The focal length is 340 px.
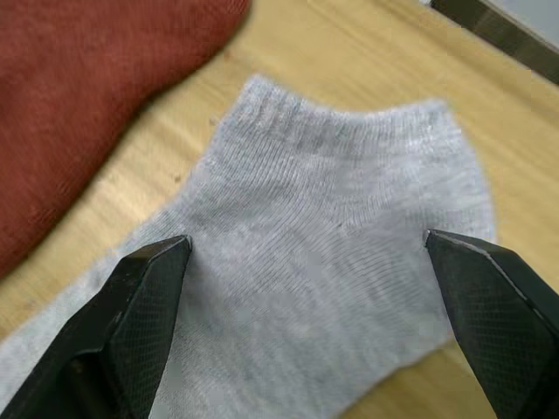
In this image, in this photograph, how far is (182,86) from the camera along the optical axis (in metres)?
0.134

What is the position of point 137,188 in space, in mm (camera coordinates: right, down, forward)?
(-51, -7, 121)

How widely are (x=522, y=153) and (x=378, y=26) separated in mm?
79

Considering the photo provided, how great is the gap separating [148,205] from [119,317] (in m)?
0.063

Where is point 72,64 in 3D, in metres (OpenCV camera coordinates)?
(-0.082, -0.057, 0.133)

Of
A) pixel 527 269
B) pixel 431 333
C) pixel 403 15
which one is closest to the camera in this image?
pixel 527 269

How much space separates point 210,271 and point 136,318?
4.4 centimetres

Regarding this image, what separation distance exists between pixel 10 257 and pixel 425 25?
0.592 ft

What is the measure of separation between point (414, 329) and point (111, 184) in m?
0.113

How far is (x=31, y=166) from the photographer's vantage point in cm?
12.0

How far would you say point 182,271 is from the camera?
93mm

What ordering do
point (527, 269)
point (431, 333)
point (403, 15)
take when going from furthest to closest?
point (403, 15) > point (431, 333) > point (527, 269)

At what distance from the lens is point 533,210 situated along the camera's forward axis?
4.86 inches

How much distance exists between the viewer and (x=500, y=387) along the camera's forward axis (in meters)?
0.069

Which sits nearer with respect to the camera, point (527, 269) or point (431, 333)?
point (527, 269)

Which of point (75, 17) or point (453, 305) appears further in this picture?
point (75, 17)

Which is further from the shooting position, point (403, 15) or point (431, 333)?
point (403, 15)

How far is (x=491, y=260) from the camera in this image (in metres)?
0.073

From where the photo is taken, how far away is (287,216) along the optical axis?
4.51 inches

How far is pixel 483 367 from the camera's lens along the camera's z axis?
75 millimetres

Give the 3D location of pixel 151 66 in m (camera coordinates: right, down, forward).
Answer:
(-0.050, -0.055, 0.133)

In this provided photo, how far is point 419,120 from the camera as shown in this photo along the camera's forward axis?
4.80 inches
